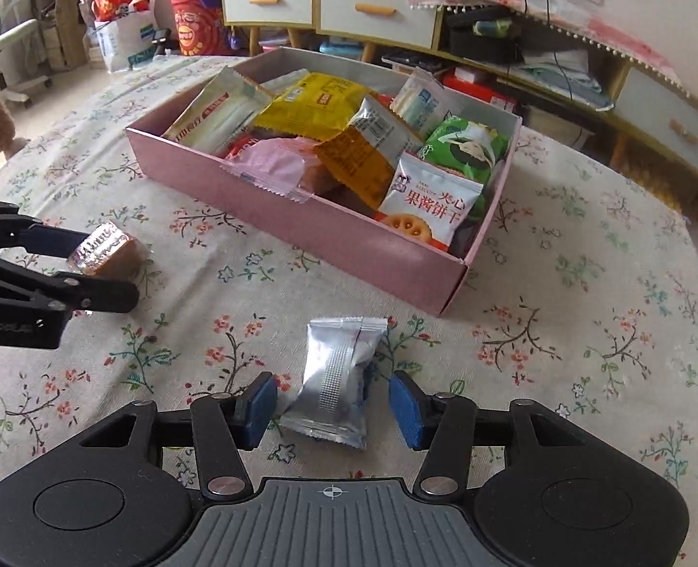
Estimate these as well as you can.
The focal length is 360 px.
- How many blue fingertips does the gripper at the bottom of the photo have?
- Two
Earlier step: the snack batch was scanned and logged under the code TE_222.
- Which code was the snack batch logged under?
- The snack batch was logged under the code TE_222.
- camera to the surface at column 312, row 321 longer than camera to the surface at column 322, row 464? Return JSON.
- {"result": true}
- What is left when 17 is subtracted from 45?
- Subtracting 17 from 45 leaves 28.
- Taking 10 inches as the threshold, is the silver foil packet at column 338, row 385 beyond it from the camera? Return JSON.
- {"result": false}
- Which one's nearer, the surface at column 104, row 195 or the surface at column 211, row 46? Return JSON.
- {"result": "surface at column 104, row 195"}
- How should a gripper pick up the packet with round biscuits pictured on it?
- Grip it gently by its edges so the contents don't get crushed.
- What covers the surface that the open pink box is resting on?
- A floral tablecloth
